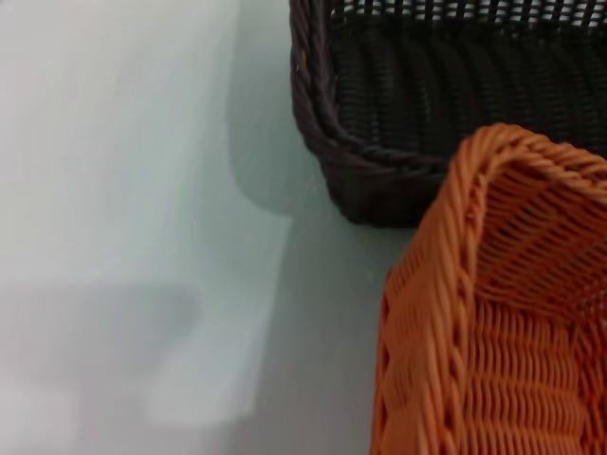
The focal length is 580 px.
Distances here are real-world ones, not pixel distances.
Measure the point at (236, 134) to the point at (250, 277), straight line. Roughly is fine. About 105 mm.
Find the distance between the point at (528, 58) and the camera. Roughly is fine. About 461 mm.
Quick check: how far is the point at (63, 85) from the point at (489, 62)? Roughly is fine. About 318 mm.
What is the true 3D distance from the point at (528, 58) to the point at (193, 269)? Roughly is fine. About 314 mm.
How far back from the lens is the point at (236, 134)? Roughly is fine. About 391 mm.
i need the depth for the point at (63, 85)
Roughly is fine. About 409 mm.
Please identify which of the point at (193, 269) and the point at (489, 62) is nearest the camera. The point at (193, 269).
i need the depth for the point at (355, 273)
Roughly is fine. About 359 mm.
